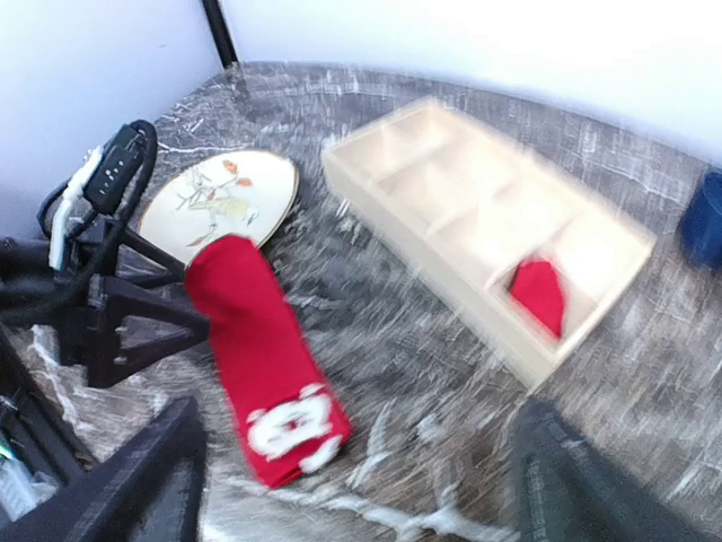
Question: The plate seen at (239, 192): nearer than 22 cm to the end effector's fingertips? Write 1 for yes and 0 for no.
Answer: 0

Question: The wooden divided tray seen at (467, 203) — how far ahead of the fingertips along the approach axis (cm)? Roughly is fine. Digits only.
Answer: 28

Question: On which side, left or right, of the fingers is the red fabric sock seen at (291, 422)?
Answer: left

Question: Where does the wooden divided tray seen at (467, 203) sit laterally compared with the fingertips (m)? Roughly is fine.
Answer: right by 0.11

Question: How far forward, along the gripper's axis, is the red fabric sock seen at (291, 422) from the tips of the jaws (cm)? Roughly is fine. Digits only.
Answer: 11

